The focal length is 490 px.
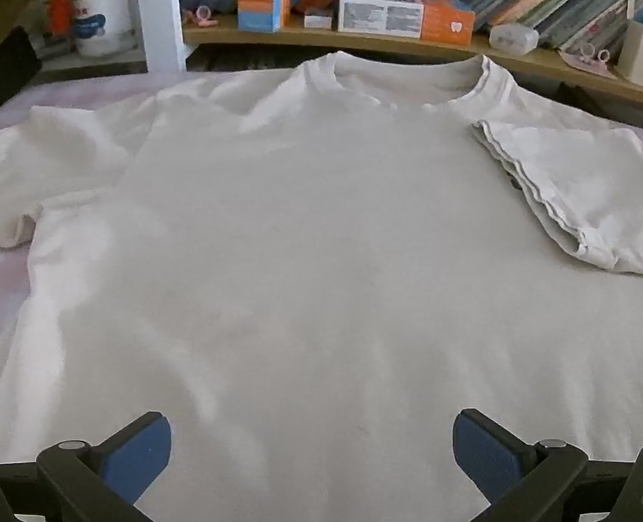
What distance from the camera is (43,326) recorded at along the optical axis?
216 mm

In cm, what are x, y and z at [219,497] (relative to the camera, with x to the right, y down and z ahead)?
(-3.9, 9.0, 16.9)

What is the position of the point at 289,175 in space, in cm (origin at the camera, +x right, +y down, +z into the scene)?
(-2.2, -5.9, 33.2)

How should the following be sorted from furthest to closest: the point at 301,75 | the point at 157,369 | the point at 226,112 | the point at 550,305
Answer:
the point at 301,75 > the point at 226,112 > the point at 550,305 > the point at 157,369

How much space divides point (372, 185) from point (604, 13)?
0.427m

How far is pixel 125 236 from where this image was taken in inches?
10.99

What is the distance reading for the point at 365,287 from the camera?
0.838 feet

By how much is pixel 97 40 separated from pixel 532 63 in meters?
0.506

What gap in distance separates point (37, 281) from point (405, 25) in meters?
0.426

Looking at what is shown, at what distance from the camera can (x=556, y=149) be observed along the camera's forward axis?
0.388 meters

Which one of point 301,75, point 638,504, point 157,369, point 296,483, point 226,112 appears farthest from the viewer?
point 301,75

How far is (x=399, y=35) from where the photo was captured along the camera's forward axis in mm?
477

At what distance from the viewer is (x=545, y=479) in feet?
0.251

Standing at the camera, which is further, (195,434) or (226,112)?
(226,112)

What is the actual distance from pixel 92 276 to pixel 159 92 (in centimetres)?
24.2

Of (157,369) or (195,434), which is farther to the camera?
(157,369)

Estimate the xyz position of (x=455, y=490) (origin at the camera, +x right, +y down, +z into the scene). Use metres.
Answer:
(0.054, 0.090, 0.174)

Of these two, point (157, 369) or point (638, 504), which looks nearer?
point (638, 504)

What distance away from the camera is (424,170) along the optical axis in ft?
1.135

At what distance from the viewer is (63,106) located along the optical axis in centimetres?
43.4

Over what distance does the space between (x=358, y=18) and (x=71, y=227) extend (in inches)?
14.19

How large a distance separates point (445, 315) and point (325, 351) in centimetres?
6.5

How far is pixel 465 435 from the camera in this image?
12.5 centimetres
